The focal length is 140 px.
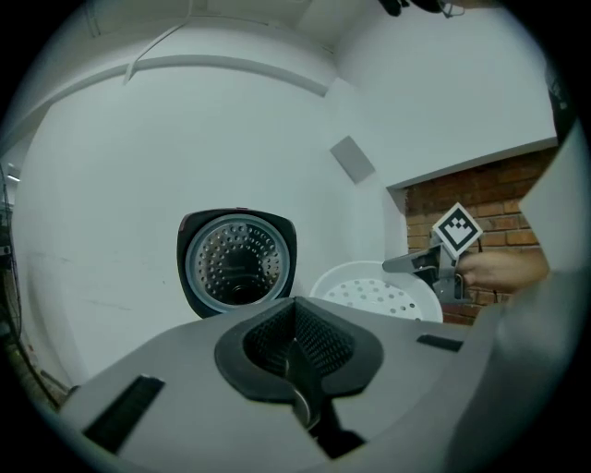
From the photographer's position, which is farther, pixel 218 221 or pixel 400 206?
pixel 400 206

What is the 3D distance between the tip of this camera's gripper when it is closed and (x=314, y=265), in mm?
485

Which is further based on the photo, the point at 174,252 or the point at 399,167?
the point at 399,167

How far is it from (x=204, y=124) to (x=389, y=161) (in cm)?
84.4

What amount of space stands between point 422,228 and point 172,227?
1055mm

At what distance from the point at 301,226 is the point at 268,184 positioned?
0.216m

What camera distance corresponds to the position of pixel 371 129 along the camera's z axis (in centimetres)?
58.9

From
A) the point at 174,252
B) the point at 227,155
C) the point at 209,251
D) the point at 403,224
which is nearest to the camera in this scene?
the point at 209,251

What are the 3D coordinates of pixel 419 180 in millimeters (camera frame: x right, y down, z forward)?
(576, -240, 486)

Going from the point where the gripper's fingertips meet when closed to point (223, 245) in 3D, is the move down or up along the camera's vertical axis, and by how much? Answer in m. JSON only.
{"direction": "up", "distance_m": 0.027}

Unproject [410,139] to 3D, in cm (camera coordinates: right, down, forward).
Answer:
(52.5, -41.9, 44.6)

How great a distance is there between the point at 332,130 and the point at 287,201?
1.797 ft

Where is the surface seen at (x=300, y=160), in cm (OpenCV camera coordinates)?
(3.1, -33.1, 59.2)

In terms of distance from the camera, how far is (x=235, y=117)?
47.6 centimetres

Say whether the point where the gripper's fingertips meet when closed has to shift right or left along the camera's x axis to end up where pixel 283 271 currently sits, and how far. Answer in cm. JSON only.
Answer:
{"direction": "left", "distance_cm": 3.5}

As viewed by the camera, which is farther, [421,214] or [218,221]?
[421,214]

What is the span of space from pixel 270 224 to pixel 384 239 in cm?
53.0

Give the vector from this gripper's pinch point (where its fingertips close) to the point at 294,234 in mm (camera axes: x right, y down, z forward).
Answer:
(-7, -50, 220)

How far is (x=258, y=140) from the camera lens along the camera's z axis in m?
0.515

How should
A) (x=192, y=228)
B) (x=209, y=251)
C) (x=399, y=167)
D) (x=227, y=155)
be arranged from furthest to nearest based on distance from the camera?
(x=399, y=167) → (x=227, y=155) → (x=209, y=251) → (x=192, y=228)

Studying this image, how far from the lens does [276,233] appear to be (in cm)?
31.8

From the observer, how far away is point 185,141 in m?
0.393

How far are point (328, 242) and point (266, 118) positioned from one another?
647mm

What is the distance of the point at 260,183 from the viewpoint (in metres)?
0.511

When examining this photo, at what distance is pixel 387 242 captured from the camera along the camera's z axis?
56.8cm

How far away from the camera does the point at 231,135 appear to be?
0.469 m

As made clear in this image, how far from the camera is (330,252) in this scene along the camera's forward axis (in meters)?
0.617
